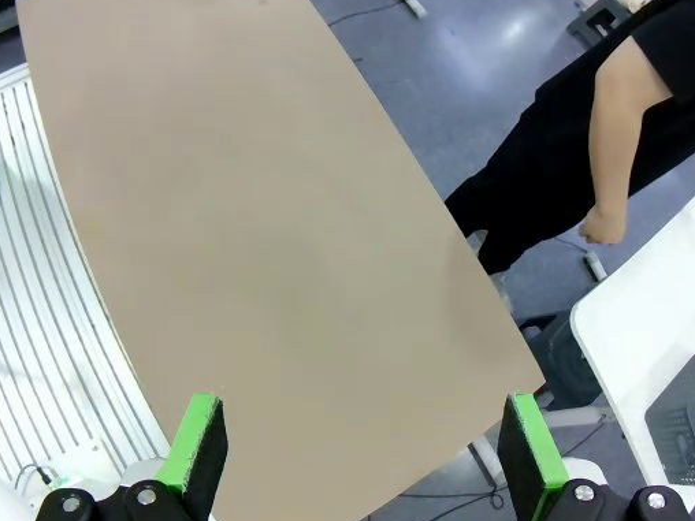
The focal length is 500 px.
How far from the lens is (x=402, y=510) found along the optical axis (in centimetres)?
158.2

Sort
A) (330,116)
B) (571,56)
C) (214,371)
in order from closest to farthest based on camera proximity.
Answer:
(214,371)
(330,116)
(571,56)

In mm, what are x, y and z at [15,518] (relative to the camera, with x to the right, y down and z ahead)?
(-317, 243, 351)

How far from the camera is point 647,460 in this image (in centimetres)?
86.0

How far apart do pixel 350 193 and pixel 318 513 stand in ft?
1.71

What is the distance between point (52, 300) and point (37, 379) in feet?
0.47

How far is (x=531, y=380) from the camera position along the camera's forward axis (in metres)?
0.83

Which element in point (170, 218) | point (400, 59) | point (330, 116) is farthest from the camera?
point (400, 59)

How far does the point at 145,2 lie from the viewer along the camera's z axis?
86.7 cm

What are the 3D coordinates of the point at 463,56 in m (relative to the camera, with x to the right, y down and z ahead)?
(0.591, -1.048, 2.360)

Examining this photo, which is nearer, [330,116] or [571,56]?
[330,116]

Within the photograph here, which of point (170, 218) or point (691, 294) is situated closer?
point (170, 218)

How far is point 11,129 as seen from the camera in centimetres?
84.2

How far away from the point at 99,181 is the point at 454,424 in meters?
0.70

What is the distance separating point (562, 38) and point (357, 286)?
2.79 m

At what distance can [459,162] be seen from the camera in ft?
6.88

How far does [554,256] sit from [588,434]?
0.80m

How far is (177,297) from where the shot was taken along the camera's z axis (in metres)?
0.70

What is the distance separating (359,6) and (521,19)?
1099 mm

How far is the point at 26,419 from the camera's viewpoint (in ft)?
2.27

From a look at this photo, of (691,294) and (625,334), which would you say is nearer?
(625,334)

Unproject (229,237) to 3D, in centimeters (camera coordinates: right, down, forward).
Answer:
(-18.4, -3.7, 75.9)

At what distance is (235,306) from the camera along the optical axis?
0.73m
